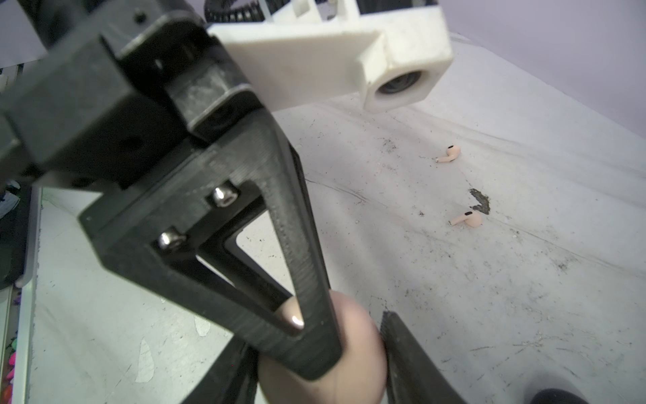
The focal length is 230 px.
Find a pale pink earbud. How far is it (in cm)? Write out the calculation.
Pixel: (472, 217)
Opposite edges: (454, 217), (482, 219)
Apparent size = sqrt((482 - 454)**2 + (219 - 217)**2) = 28 px
Physical size ~ 2.8 cm
Depth = focal length * physical size / apparent size = 230 * 2.8 / 28 = 23.0 cm
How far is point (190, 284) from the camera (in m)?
0.070
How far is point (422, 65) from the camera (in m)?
0.083
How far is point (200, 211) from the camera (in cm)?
6.8
